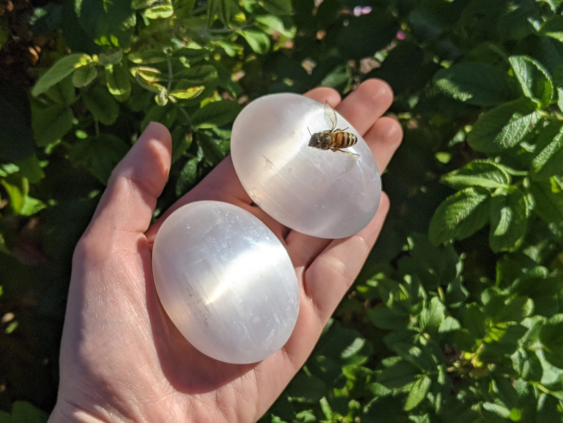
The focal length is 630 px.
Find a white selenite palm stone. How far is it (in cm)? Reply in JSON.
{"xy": [226, 282], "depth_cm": 24.5}
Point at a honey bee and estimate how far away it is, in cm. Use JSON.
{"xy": [333, 135], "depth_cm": 25.9}
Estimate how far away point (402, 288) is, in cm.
27.0
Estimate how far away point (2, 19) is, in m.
0.253
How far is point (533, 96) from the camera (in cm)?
23.9
